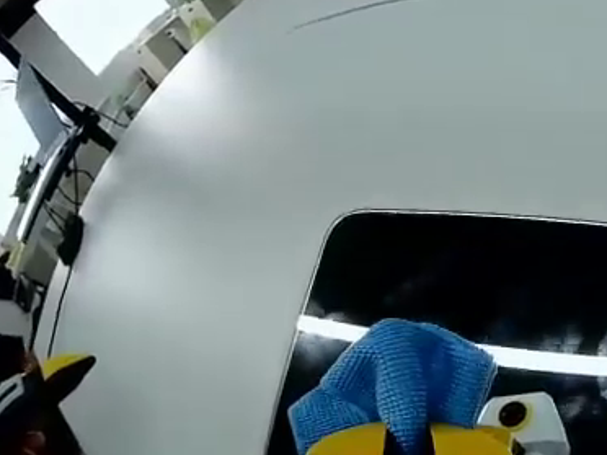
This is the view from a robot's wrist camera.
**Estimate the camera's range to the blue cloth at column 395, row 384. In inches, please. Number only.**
3.7

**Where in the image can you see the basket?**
no basket visible

